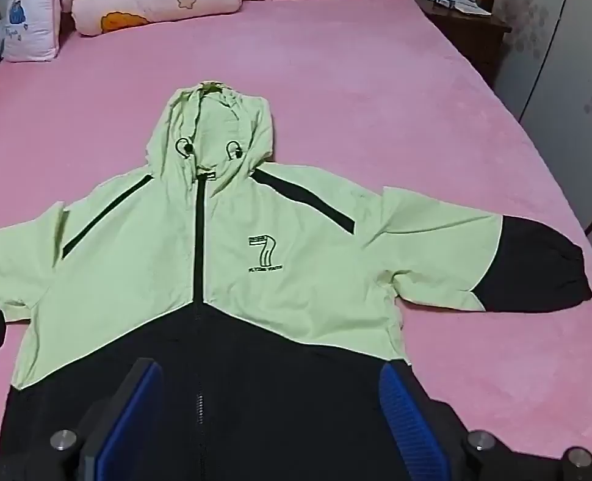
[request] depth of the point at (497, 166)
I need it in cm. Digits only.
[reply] 67.1
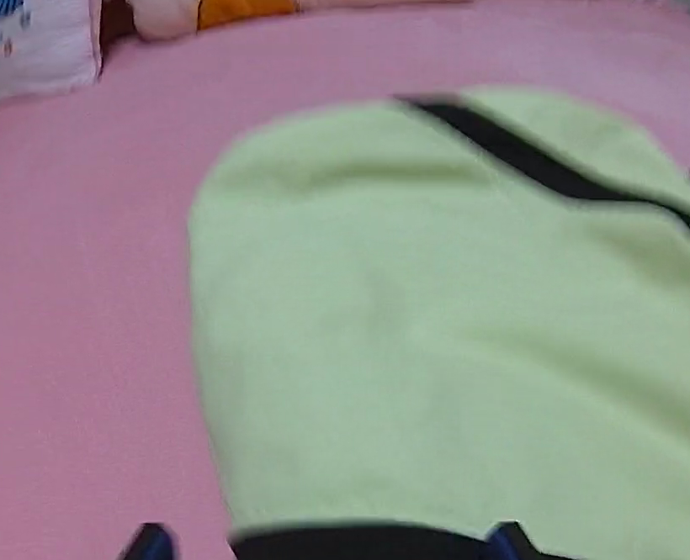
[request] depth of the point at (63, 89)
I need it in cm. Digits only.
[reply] 80.4
